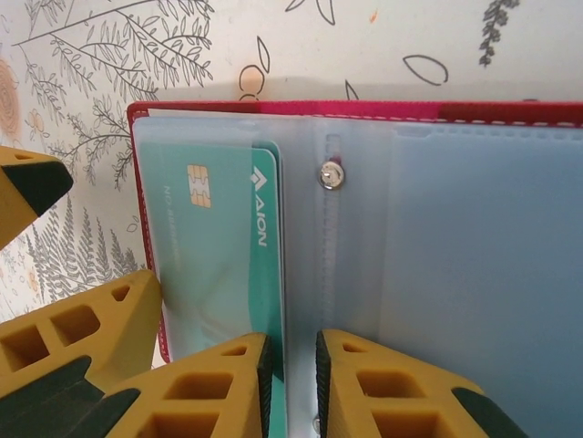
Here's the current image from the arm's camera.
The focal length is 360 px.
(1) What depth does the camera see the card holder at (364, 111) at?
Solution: about 3.0 in
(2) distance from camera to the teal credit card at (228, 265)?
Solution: about 3.9 in
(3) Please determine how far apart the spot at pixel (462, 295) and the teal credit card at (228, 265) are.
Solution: about 2.3 in
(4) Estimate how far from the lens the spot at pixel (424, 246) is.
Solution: about 2.9 in
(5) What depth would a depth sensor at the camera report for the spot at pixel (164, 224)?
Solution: about 4.4 in
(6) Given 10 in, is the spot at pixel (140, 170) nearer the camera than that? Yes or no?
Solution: yes
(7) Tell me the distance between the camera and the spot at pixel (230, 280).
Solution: about 3.9 in
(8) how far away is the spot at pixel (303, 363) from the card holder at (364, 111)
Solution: about 2.7 in
